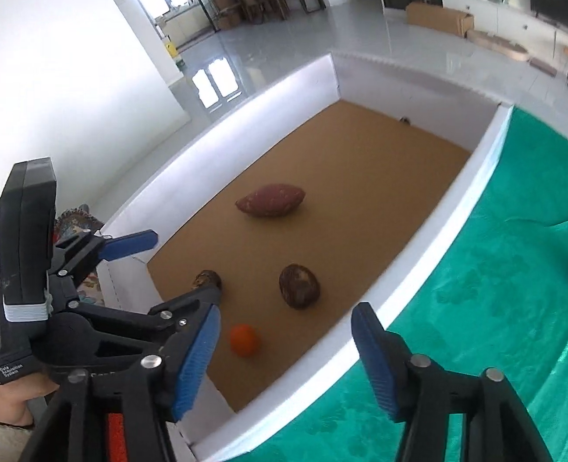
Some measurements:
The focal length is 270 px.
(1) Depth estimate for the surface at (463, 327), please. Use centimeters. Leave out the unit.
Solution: 20.0
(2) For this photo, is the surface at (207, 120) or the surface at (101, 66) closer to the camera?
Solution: surface at (101, 66)
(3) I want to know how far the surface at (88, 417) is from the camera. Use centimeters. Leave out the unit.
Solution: 4.6
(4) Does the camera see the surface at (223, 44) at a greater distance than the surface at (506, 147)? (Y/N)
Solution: Y
